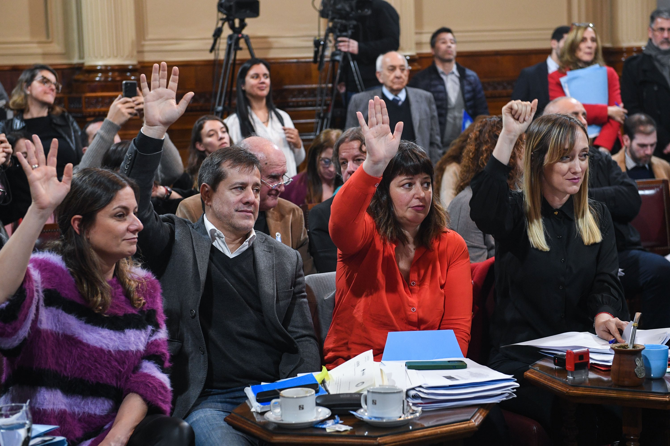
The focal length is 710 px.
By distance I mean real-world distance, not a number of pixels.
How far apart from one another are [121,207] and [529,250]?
1374mm

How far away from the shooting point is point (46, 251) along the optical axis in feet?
6.46

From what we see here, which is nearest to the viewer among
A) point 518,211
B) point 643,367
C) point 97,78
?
point 643,367

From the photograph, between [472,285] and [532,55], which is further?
[532,55]

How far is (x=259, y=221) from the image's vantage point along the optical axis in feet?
10.2

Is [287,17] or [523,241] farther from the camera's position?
[287,17]

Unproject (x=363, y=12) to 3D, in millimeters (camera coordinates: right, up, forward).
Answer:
(224, 1648, 5539)

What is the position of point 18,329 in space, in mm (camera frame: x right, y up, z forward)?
(-785, -264, 1760)

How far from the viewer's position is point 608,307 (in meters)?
2.36

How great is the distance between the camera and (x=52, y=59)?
6199mm

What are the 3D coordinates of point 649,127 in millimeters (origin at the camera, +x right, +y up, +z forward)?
(1998, 605, 4508)

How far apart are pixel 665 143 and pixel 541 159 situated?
11.2 ft

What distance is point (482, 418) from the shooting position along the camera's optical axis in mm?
1751

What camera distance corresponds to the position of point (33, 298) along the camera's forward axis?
179 cm

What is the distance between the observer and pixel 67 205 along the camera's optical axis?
1992 millimetres

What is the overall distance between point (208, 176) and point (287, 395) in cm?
99

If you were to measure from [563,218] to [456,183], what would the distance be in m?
1.13

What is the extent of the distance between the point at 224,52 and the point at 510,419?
4.85 m

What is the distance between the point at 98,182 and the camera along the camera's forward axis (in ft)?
6.59

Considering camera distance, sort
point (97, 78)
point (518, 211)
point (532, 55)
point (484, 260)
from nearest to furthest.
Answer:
1. point (518, 211)
2. point (484, 260)
3. point (97, 78)
4. point (532, 55)

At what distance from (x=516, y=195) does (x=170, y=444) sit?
1.45 meters

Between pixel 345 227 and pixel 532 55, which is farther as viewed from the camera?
pixel 532 55

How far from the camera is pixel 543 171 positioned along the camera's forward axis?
252 centimetres
